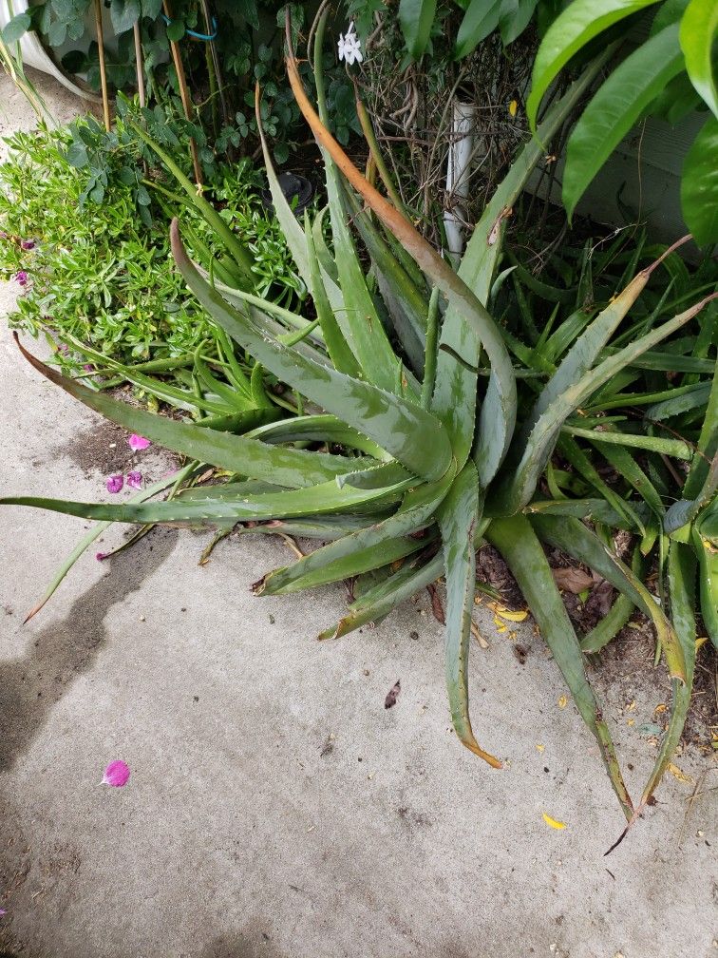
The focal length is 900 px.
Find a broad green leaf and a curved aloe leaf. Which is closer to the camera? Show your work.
Broad green leaf: at (481, 281), depth ~ 145.4 cm
Curved aloe leaf: at (441, 279), depth ~ 106.9 cm
Compare the depths: 106.9 < 145.4
Answer: curved aloe leaf
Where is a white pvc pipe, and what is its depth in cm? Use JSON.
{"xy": [458, 173], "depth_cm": 177.6}
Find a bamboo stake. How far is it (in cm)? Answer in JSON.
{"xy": [139, 66], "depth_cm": 216.8}
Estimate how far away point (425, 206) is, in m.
1.819
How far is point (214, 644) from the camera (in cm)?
177.3
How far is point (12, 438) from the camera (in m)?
2.092
